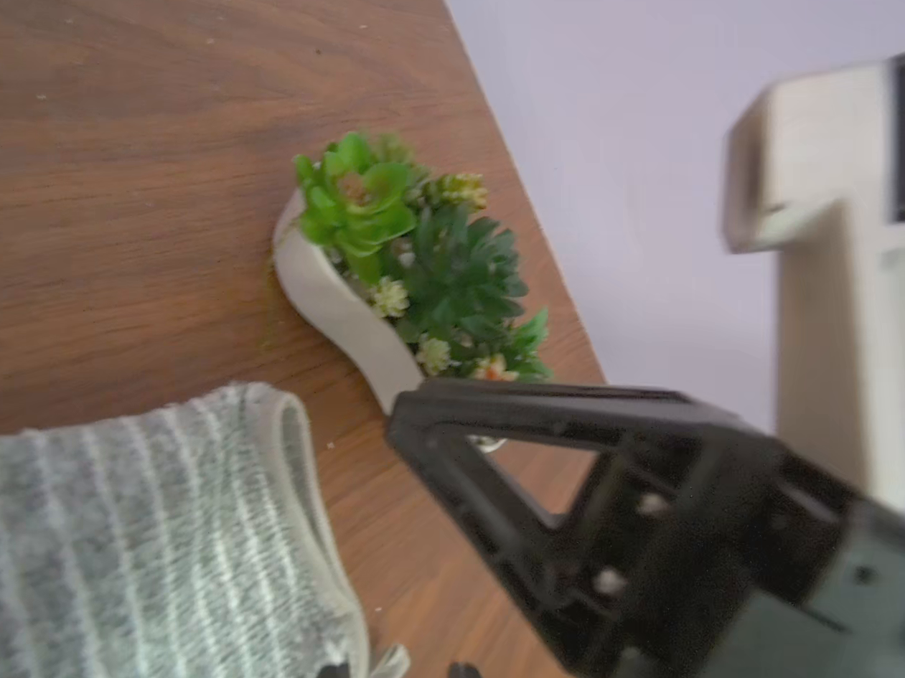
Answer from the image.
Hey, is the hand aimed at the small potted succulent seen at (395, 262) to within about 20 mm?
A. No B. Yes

A.

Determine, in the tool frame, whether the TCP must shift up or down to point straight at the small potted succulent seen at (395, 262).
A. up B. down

A.

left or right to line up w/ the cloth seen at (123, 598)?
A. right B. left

B.

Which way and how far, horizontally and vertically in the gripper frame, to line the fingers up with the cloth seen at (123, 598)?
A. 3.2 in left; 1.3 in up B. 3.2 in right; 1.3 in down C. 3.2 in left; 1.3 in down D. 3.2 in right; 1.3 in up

C.

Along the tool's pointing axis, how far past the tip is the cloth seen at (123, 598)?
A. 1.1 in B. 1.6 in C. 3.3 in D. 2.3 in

B.

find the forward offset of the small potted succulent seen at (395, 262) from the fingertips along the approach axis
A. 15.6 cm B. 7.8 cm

A.

